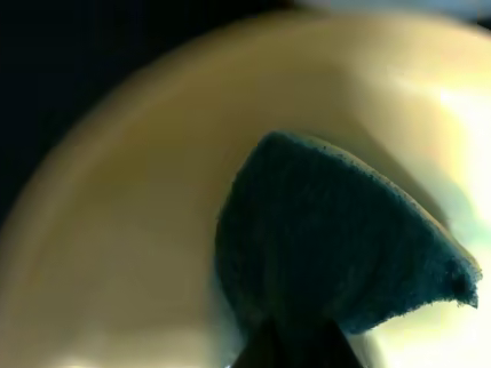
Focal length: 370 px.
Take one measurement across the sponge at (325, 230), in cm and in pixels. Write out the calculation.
True size ~ 5.6 cm
Edges: (215, 243), (433, 219)
Apparent size = sqrt((433 - 215)**2 + (243 - 219)**2) = 219 px
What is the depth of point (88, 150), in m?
0.094
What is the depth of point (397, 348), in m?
0.112
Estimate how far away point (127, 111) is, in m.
0.095
